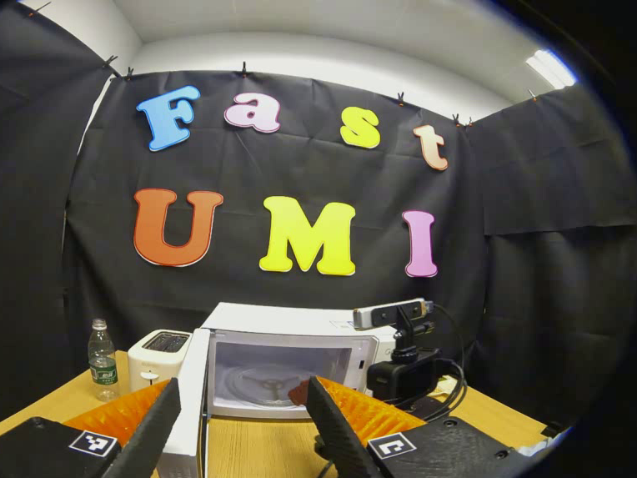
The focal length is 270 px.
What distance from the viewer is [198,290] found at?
75.7cm

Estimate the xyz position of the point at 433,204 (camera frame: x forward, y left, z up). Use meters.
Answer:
(1.014, -0.474, 0.163)

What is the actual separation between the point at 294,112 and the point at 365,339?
3.079ft

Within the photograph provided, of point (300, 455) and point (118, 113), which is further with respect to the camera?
point (118, 113)

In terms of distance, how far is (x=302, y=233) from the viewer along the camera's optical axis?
2.913 feet

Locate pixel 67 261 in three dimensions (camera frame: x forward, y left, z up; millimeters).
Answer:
(572, 793, -61)

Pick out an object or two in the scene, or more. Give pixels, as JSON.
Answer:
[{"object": "food", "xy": [298, 392]}, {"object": "pale wooden table", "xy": [256, 477]}]

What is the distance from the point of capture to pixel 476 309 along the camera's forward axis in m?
0.979

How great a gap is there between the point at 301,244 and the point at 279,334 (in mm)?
485

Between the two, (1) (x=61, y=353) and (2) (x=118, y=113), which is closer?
(1) (x=61, y=353)

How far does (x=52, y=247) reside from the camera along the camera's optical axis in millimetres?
511

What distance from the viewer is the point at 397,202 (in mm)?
986

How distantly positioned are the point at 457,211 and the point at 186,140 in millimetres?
1114

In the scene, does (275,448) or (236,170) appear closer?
(275,448)

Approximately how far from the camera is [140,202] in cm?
72.2

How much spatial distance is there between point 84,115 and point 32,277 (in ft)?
2.219

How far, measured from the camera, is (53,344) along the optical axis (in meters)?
0.460

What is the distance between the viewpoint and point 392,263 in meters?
0.940
